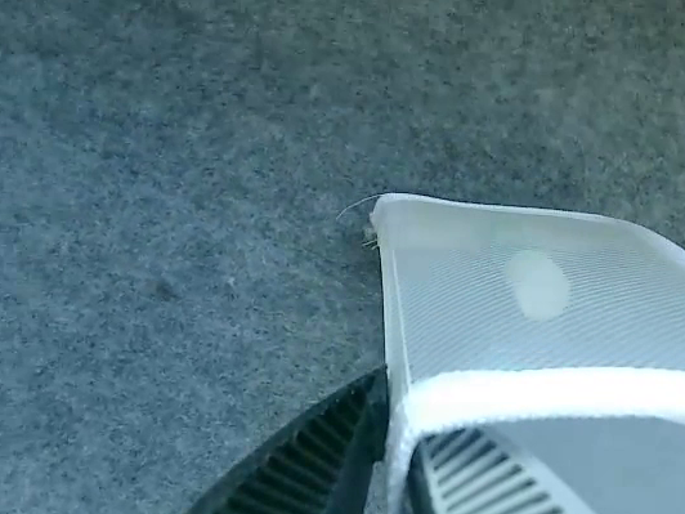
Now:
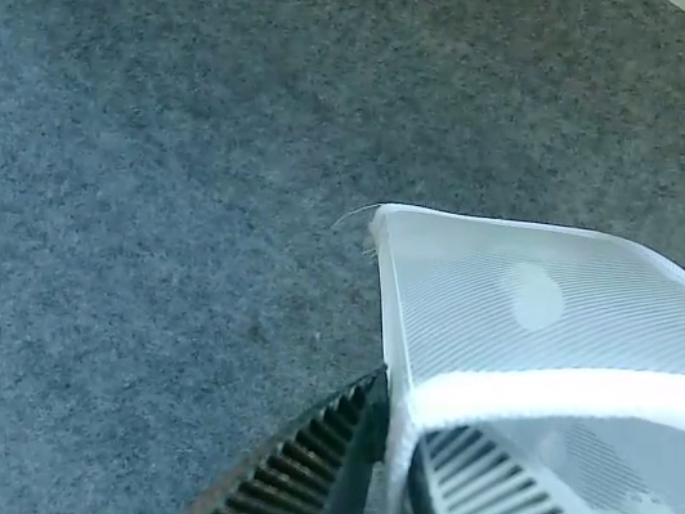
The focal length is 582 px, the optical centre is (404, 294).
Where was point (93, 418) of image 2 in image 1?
[11, 410]
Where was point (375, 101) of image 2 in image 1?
out of view
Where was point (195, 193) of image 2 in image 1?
[63, 146]
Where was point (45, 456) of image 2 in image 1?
out of view
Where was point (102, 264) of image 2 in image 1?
out of view
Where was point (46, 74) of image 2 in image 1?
out of view
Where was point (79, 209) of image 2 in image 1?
out of view
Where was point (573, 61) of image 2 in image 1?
out of view
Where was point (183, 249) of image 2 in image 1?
[65, 212]
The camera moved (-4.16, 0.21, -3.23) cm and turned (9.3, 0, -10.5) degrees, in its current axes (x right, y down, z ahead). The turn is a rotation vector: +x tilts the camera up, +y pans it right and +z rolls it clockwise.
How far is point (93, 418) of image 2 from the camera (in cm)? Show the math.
Same point in image 1: (11, 410)
Lens distortion: small
Without the rotation = (11, 410) rotated by (-9.3, 0, 10.5) degrees = (-27, 434)
Shift in x = -27 − 93 = -120 px
Pixels from centre = -27 − 404 = -431 px
Depth = (focal length × move right − pixels from centre × move ahead) ÷ shift = (582 × (-4.16) − (-431) × (-3.23)) ÷ (-120) = (-2421.12 − 1392.13) ÷ (-120) = -3813.25 ÷ (-120) = 31.8 cm
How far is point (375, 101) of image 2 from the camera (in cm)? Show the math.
Same point in image 1: out of view, so can't triangulate
Depth by eye ≈ 38.9 cm
